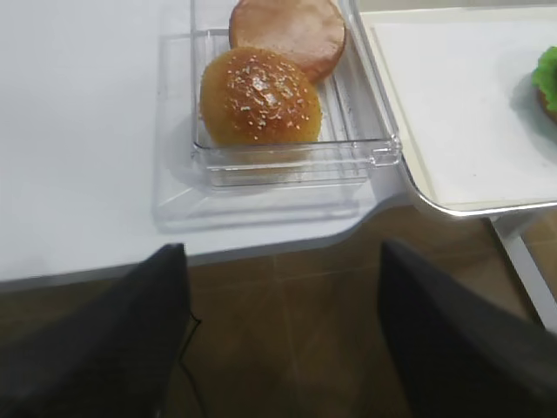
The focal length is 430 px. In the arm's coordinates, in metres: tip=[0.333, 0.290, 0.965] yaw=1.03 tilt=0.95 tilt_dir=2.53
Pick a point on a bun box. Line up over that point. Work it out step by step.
Bun box: at (287, 148)
Going straight down, the gripper lands at: (255, 376)
Offset right in the picture: about 0.015 m
Offset up in the picture: about 0.123 m
Picture right, in the arm's axes = (cos(yaw), sin(yaw)) = (cos(1.03), sin(1.03)) = (0.515, 0.857)
Picture up, in the arm's axes = (-sin(yaw), cos(yaw)) = (-0.857, 0.515)
Move = offset right * picture right + offset up * picture up = 0.015 * (0.515, 0.857) + 0.123 * (-0.857, 0.515) = (-0.098, 0.076) m
New position = tip + move = (0.333, 0.290) + (-0.098, 0.076) = (0.235, 0.366) m
Distance to move = sqrt((-0.098)^2 + 0.076^2) = 0.124 m
Lined up before the move (within 0.02 m)? 0.124 >= 0.02, so no
